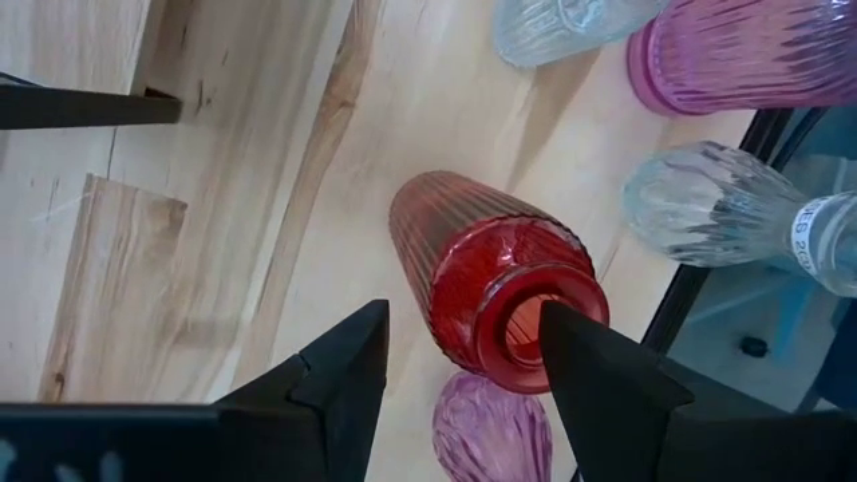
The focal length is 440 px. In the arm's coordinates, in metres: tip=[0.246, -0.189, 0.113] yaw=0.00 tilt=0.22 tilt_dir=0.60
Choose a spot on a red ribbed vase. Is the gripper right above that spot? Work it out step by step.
Red ribbed vase: pixel (496, 273)
Going straight down, the gripper lands at: (469, 316)
Gap right in the image ~ 0.008 m
Gap up in the image ~ 0.010 m
Image right, in the arm's axes = (cos(yaw), sin(yaw)) = (cos(0.00), sin(0.00)) = (1.000, 0.000)
Image up, in the arm's axes = (-sin(yaw), cos(yaw)) = (0.000, 1.000)
Move = gap right * image right + gap up * image up = 0.008 * (1.000, 0.000) + 0.010 * (0.000, 1.000) = (0.008, 0.010) m
Target = tip + move = (0.246, -0.189) + (0.008, 0.010) = (0.254, -0.179) m
Distance to move = sqrt(0.008**2 + 0.010**2) = 0.013 m
Lined up (within 0.02 m)? 0.013 < 0.02, so yes
